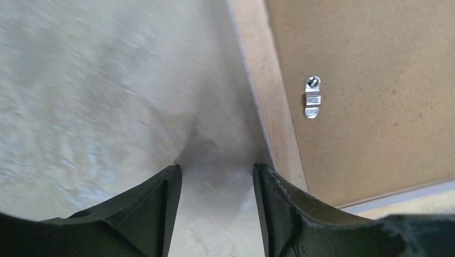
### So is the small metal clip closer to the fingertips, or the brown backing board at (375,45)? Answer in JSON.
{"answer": "small metal clip"}

